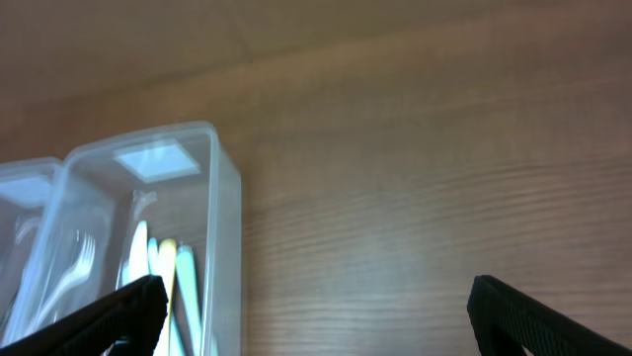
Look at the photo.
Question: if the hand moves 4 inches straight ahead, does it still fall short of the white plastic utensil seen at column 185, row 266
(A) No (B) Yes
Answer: B

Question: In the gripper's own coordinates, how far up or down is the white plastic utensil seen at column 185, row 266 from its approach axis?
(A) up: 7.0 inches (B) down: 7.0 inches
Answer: B

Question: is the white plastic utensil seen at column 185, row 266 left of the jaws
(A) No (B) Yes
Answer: B

